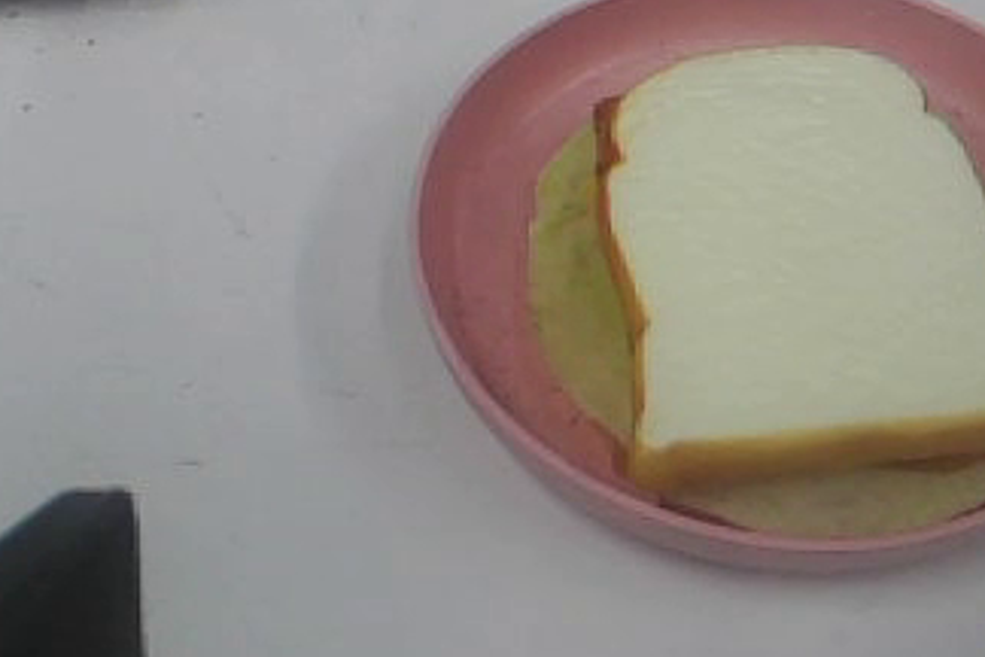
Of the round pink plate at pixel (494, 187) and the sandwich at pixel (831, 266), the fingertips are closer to the sandwich.
